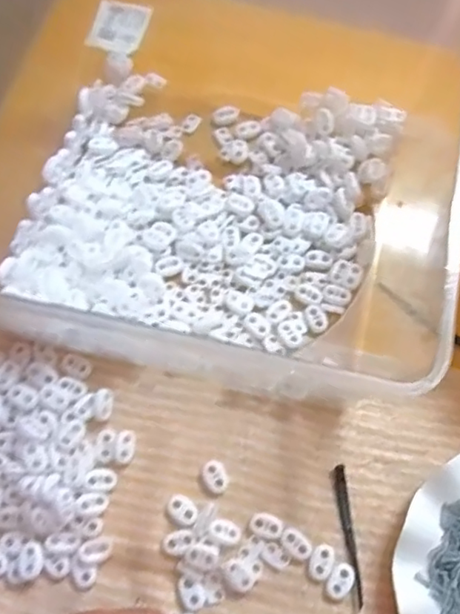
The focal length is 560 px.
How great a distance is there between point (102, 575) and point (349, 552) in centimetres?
16.2

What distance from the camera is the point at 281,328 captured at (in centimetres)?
42.0

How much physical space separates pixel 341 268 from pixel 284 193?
0.078m

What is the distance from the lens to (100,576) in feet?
1.179

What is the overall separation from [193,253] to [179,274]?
0.020 meters

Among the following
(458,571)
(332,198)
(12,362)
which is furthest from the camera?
(332,198)

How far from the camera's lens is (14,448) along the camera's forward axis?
1.255 feet

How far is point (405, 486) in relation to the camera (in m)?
0.376

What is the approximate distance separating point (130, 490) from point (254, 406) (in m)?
0.103

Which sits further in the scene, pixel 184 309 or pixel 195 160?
pixel 195 160

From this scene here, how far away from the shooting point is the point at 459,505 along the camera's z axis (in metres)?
0.358

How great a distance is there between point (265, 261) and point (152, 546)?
0.223 metres

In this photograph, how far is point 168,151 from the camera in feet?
1.591

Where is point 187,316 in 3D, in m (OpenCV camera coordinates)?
(-0.031, 0.007, 0.425)

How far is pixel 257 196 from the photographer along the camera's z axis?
1.503ft

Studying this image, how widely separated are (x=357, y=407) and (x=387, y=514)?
7.6cm

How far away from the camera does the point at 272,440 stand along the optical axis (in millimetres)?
391

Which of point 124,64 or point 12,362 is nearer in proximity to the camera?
point 12,362

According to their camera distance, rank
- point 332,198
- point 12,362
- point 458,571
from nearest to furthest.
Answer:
point 458,571 → point 12,362 → point 332,198

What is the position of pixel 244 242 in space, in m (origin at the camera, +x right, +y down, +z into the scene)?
(0.012, -0.051, 0.449)

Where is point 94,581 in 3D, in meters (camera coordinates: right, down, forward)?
(-0.087, 0.177, 0.357)

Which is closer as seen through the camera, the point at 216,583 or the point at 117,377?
the point at 216,583

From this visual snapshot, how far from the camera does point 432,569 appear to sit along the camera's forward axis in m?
0.346
